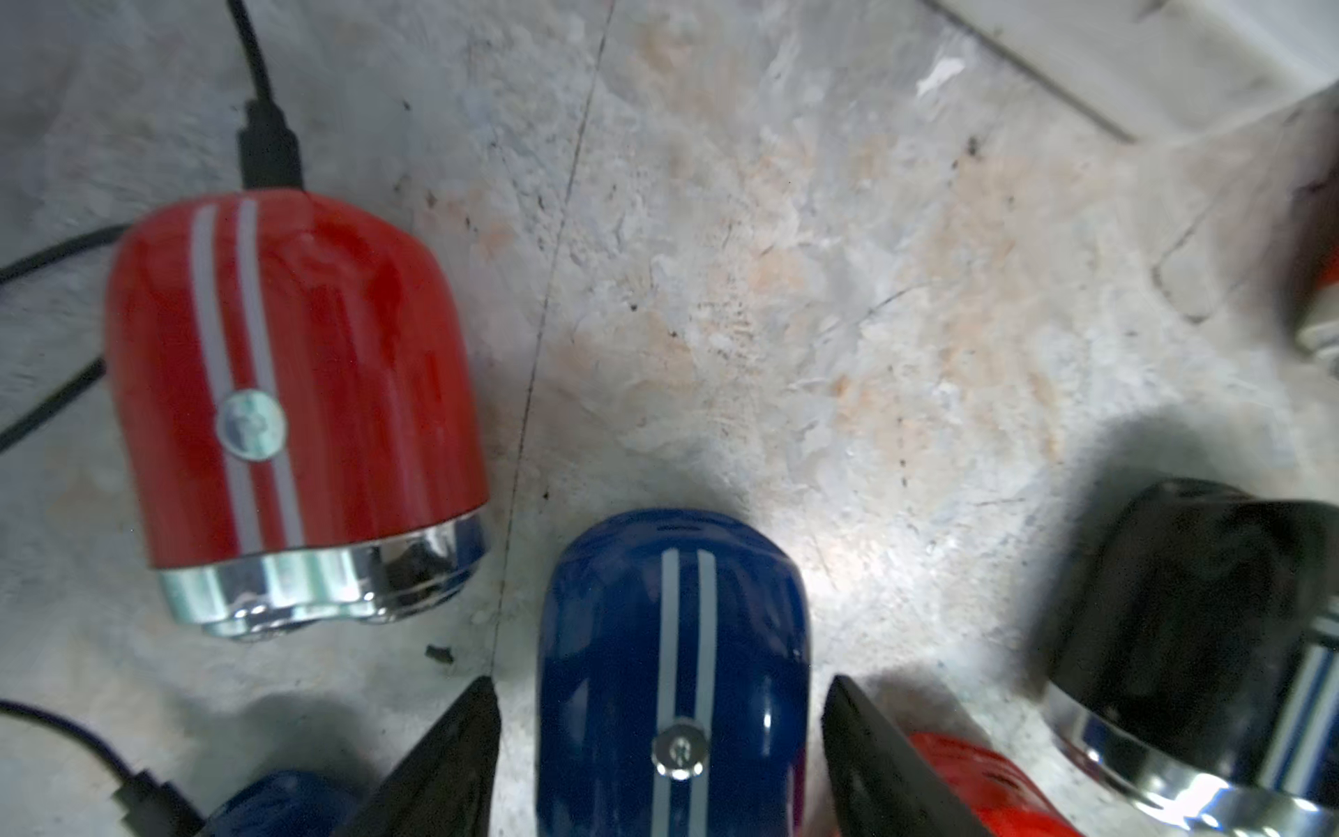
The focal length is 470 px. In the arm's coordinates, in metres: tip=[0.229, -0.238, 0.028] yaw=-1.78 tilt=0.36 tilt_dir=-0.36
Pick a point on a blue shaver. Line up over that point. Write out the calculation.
Blue shaver: pixel (673, 651)
Going straight down, the gripper lands at: (661, 690)
Error right in the image ≈ 0.002 m
Error up in the image ≈ 0.015 m
Image right, in the arm's axes = (cos(yaw), sin(yaw)) = (cos(-1.78), sin(-1.78)) = (-0.208, -0.978)
Image up, in the arm's axes = (-sin(yaw), cos(yaw)) = (0.978, -0.208)
Move = error right × image right + error up × image up = 0.002 × (-0.208, -0.978) + 0.015 × (0.978, -0.208) = (0.014, -0.005) m
Target = tip + move = (0.229, -0.238) + (0.014, -0.005) = (0.243, -0.243) m
Length of the move = √(0.014² + (-0.005)²) = 0.015 m
Lined up already (within 0.02 m)? 0.015 < 0.02, so yes
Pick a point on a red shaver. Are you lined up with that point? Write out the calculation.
Red shaver: pixel (291, 406)
Going straight down, the gripper lands at: (661, 690)
Error right in the image ≈ -0.060 m
Error up in the image ≈ 0.055 m
Image right, in the arm's axes = (cos(yaw), sin(yaw)) = (cos(-1.78), sin(-1.78)) = (-0.208, -0.978)
Image up, in the arm's axes = (-sin(yaw), cos(yaw)) = (0.978, -0.208)
Move = error right × image right + error up × image up = -0.060 × (-0.208, -0.978) + 0.055 × (0.978, -0.208) = (0.066, 0.047) m
Target = tip + move = (0.229, -0.238) + (0.066, 0.047) = (0.295, -0.191) m
Length of the move = √(0.066² + 0.047²) = 0.081 m
Lined up (within 0.02 m)? 0.081 ≥ 0.02, so no
